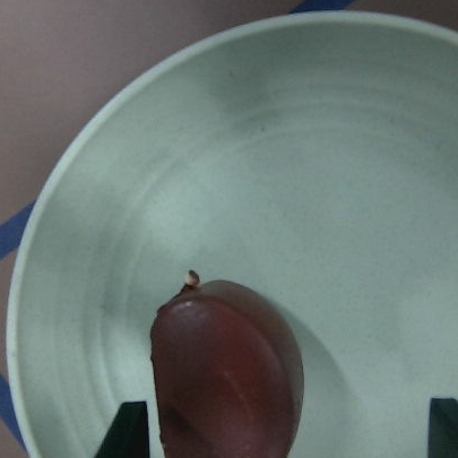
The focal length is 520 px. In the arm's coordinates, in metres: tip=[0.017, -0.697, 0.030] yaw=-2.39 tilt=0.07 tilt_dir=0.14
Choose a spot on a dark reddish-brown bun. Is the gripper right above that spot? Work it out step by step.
Dark reddish-brown bun: pixel (226, 392)
Spot straight below the gripper: (285, 418)
Gap right in the image ~ -0.017 m
Gap up in the image ~ 0.014 m
Image right, in the arm's axes = (cos(yaw), sin(yaw)) = (cos(-2.39), sin(-2.39)) = (-0.731, -0.683)
Image up, in the arm's axes = (-sin(yaw), cos(yaw)) = (0.683, -0.731)
Move = gap right * image right + gap up * image up = -0.017 * (-0.731, -0.683) + 0.014 * (0.683, -0.731) = (0.022, 0.001) m
Target = tip + move = (0.017, -0.697) + (0.022, 0.001) = (0.039, -0.696) m
Length of the move = sqrt(0.022**2 + 0.001**2) = 0.022 m
Lined up (within 0.02 m)? 0.022 >= 0.02, so no
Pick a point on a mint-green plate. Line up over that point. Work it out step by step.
Mint-green plate: pixel (388, 183)
Spot straight below the gripper: (285, 418)
Gap right in the image ~ 0.035 m
Gap up in the image ~ 0.071 m
Image right, in the arm's axes = (cos(yaw), sin(yaw)) = (cos(-2.39), sin(-2.39)) = (-0.731, -0.683)
Image up, in the arm's axes = (-sin(yaw), cos(yaw)) = (0.683, -0.731)
Move = gap right * image right + gap up * image up = 0.035 * (-0.731, -0.683) + 0.071 * (0.683, -0.731) = (0.023, -0.076) m
Target = tip + move = (0.017, -0.697) + (0.023, -0.076) = (0.040, -0.773) m
Length of the move = sqrt(0.023**2 + (-0.076)**2) = 0.079 m
Lined up before the move (within 0.02 m)? 0.079 >= 0.02, so no
